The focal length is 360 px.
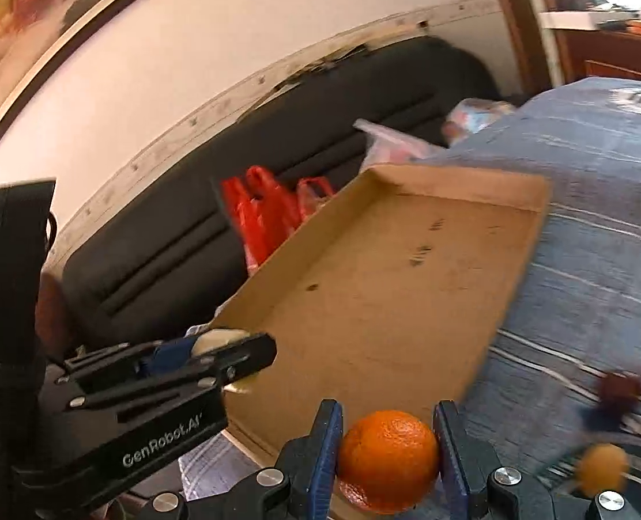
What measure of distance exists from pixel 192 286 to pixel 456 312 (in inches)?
43.29

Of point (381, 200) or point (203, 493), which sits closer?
point (203, 493)

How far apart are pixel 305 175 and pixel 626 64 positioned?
104.6 cm

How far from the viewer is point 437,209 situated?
341 mm

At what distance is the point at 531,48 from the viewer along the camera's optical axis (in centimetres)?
105.5

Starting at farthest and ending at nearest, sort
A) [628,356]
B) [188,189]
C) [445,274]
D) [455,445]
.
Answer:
[188,189]
[445,274]
[628,356]
[455,445]

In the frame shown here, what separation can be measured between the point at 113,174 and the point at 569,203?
1519 millimetres

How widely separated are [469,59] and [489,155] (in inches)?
39.76

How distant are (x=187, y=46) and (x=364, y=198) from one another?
1228 millimetres

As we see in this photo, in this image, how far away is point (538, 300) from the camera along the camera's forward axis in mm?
214

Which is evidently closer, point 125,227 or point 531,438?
point 531,438

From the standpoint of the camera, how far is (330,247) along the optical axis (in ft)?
1.20

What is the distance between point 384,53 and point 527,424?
1.28 metres

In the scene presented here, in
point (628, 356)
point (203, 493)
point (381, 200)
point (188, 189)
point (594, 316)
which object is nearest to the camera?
point (628, 356)

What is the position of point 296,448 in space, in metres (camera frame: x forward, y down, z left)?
(0.088, 0.051, 0.008)

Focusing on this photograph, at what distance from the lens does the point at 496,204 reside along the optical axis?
1.014 ft

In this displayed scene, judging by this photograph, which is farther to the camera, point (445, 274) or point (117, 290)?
point (117, 290)

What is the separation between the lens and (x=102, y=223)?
4.350 ft

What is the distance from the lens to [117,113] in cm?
118.5

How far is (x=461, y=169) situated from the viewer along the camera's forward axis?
320mm

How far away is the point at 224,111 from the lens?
1.27 m

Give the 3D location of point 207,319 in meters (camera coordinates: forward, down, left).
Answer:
(1.243, 0.204, 0.419)

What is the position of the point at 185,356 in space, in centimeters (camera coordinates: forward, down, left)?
(18.2, 5.0, 7.7)
